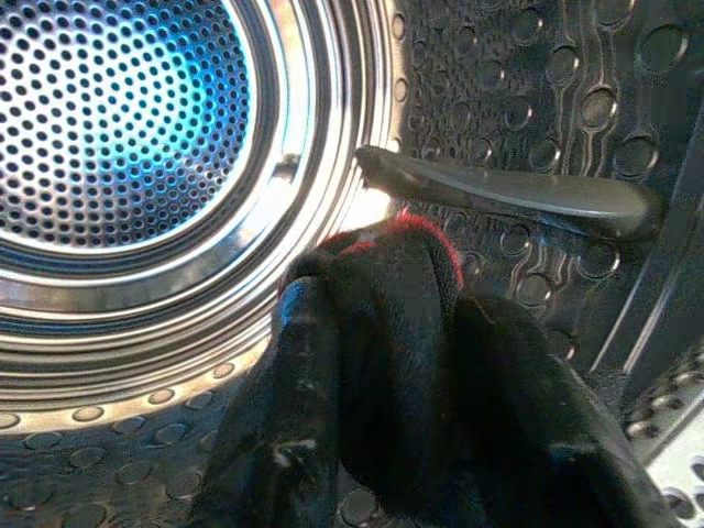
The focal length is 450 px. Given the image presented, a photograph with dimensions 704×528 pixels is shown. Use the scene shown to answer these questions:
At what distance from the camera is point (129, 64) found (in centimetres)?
44.4

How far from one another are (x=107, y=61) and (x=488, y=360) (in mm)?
497

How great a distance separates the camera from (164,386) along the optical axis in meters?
0.427

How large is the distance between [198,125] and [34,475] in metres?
0.354

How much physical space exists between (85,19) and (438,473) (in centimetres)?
50.6

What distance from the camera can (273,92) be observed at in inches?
19.95

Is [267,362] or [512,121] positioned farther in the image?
[512,121]

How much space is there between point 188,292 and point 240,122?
199 millimetres

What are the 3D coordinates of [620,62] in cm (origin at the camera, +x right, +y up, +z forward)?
(14.5, 11.0, 24.3)

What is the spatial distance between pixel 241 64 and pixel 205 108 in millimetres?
63

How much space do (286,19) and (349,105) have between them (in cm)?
11.0

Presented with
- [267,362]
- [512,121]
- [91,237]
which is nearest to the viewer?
[267,362]

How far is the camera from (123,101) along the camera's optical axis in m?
0.451

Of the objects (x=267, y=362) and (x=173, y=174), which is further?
(x=173, y=174)

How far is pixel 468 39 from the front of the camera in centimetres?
38.6

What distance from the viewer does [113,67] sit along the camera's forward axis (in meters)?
0.439

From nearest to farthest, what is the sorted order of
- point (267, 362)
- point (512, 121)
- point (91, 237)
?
1. point (267, 362)
2. point (512, 121)
3. point (91, 237)

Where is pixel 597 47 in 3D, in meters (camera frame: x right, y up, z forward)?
(0.140, 0.124, 0.257)

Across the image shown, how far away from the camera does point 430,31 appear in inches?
16.95

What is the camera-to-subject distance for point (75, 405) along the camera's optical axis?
0.386m

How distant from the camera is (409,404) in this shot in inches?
3.13

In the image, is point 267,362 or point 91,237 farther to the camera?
point 91,237

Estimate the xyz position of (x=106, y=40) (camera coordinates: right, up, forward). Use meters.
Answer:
(-0.241, 0.215, 0.429)
